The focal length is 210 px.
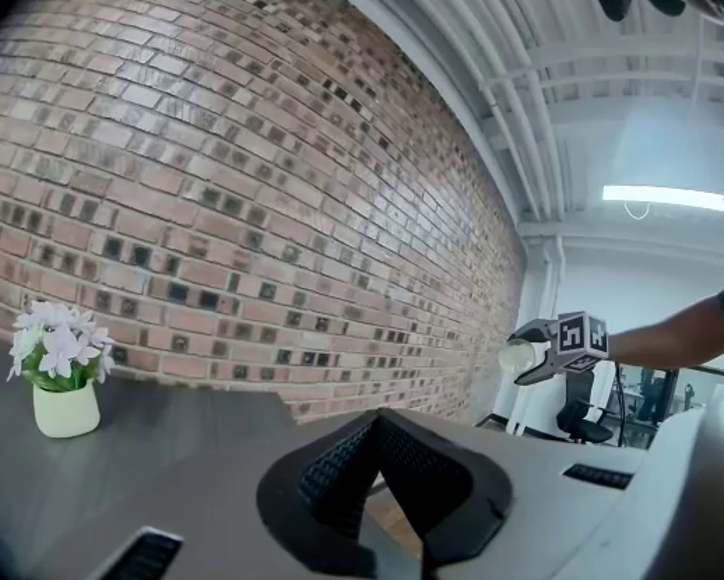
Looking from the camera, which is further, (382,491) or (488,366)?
(488,366)

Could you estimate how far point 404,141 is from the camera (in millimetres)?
815

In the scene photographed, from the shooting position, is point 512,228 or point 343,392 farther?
point 512,228

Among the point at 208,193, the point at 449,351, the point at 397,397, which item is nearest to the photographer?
the point at 208,193

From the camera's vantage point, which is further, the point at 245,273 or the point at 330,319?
the point at 330,319

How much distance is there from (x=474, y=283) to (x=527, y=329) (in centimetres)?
111.2

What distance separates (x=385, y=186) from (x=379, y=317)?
0.52 m

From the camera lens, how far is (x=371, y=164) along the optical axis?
28.59 inches

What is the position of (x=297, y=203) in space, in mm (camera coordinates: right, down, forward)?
(-191, -252, 588)

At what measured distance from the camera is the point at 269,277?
567 mm

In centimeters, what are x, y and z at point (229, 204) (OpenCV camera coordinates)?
(-33.7, -21.8, 48.1)

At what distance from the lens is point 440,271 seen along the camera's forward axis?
1.08m

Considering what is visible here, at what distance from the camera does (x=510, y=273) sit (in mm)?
1968

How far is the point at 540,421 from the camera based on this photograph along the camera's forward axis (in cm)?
172.8

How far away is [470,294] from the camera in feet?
4.42

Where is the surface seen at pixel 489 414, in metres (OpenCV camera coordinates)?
(1.684, 1.663, 2.242)

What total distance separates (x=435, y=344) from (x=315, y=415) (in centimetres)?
75.1

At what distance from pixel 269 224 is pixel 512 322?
279.8 centimetres

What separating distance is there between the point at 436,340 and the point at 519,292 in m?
2.04

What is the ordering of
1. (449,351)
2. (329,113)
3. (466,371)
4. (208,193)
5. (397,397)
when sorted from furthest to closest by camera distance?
(466,371), (449,351), (397,397), (329,113), (208,193)

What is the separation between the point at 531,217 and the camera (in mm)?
1928

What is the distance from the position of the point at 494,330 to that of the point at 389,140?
1864mm

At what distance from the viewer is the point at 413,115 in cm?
83.1
